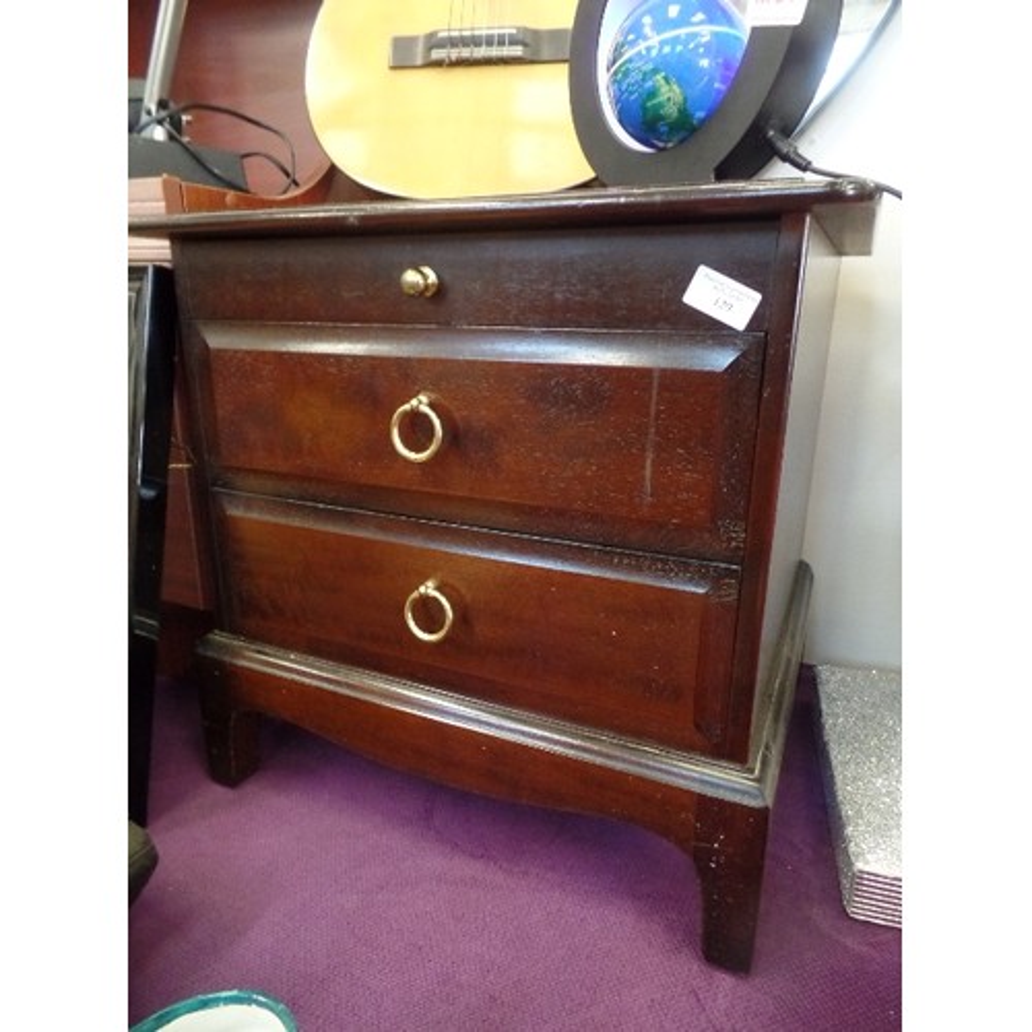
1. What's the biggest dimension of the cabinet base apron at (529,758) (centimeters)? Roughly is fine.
48 cm
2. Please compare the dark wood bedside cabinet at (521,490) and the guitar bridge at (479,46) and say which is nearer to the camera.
the dark wood bedside cabinet
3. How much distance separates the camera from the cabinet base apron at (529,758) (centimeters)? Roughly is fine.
77 cm
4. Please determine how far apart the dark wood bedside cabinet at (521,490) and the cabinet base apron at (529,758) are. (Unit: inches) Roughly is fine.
9 in
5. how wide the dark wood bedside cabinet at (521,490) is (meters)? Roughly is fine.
0.59 m
